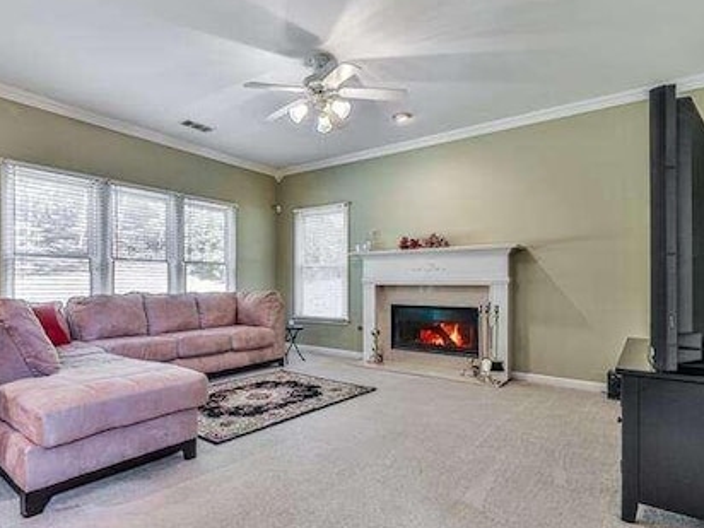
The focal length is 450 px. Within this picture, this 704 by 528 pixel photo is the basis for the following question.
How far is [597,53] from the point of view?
388 cm

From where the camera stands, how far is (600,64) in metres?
4.07

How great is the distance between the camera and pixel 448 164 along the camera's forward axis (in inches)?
224

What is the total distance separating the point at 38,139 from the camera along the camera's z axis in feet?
13.0

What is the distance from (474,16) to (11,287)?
4.36 metres

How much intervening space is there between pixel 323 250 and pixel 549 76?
3.43m

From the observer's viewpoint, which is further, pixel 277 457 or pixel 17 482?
pixel 277 457

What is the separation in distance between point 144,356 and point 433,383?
2.89 metres

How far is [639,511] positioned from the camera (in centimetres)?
234

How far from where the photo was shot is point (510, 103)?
15.8 ft

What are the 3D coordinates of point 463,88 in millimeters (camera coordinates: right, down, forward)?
(939, -1561, 4359)

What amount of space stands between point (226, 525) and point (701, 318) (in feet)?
7.20

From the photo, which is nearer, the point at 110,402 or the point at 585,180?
the point at 110,402

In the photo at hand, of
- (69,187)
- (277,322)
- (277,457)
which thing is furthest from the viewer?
(277,322)

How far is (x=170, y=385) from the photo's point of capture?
7.79 feet

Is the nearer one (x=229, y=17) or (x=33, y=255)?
(x=229, y=17)

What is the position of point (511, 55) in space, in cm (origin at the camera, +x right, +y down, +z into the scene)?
(116, -157, 379)

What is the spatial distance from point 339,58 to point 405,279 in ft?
9.24

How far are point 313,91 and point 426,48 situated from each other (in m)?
0.87

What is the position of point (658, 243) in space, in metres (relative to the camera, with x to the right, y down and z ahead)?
(1.24, -0.08, 2.15)

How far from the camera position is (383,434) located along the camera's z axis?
3.16 metres

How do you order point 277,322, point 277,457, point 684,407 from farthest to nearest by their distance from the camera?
point 277,322
point 277,457
point 684,407

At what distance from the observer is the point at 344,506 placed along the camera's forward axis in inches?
83.7
